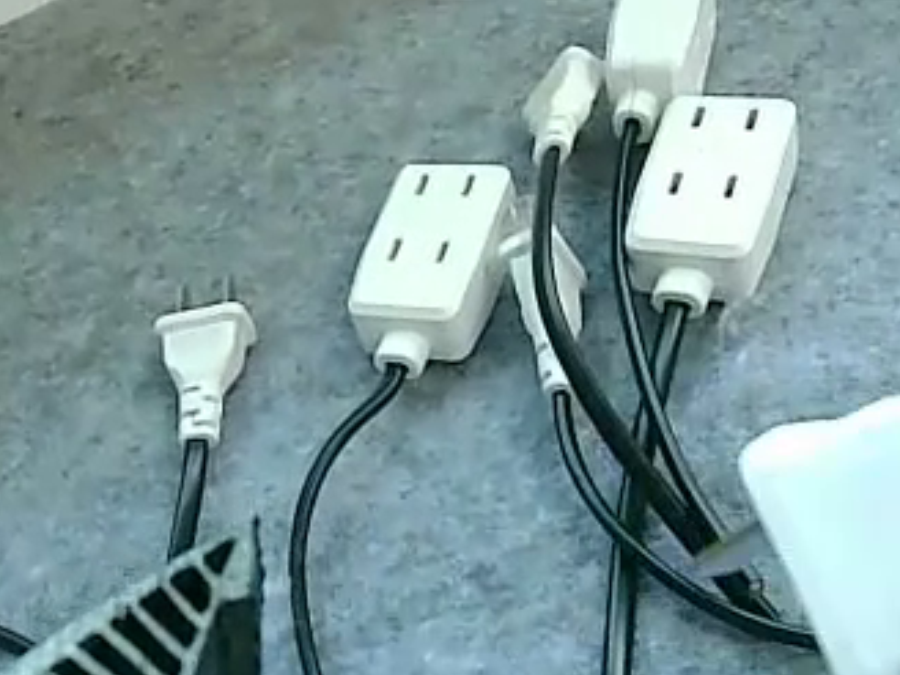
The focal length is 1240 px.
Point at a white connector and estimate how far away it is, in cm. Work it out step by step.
Location: (429, 278)
Edge pixels: (366, 245), (500, 285)
Apparent span = √((500 − 366)² + (285 − 245)²) = 140 px
Physical span ≈ 3.3 cm
Depth = focal length × physical span ÷ apparent span = 1240 × 3.3 ÷ 140 = 29.2 cm
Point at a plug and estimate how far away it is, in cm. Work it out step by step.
Location: (668, 6)
Edge pixels: (609, 26), (712, 46)
Apparent span = √((712 − 609)² + (46 − 26)²) = 105 px
Physical span ≈ 2.6 cm
Depth = focal length × physical span ÷ apparent span = 1240 × 2.6 ÷ 105 = 30.7 cm
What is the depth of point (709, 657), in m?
0.22
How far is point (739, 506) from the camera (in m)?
0.24
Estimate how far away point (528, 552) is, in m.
0.25
